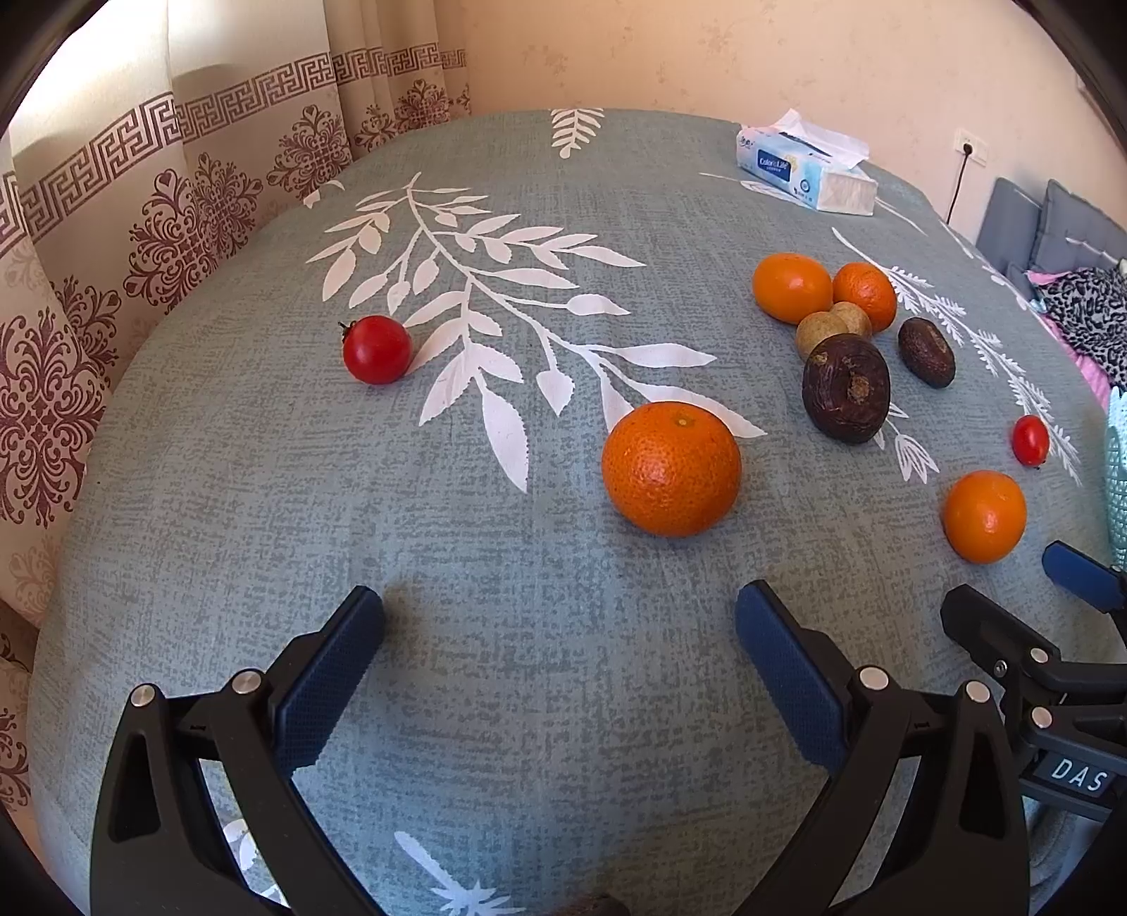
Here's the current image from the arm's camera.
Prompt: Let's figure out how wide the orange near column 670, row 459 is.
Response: around 3.8 centimetres

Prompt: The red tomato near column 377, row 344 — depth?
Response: around 15.3 centimetres

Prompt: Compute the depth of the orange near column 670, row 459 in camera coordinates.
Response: around 10.5 centimetres

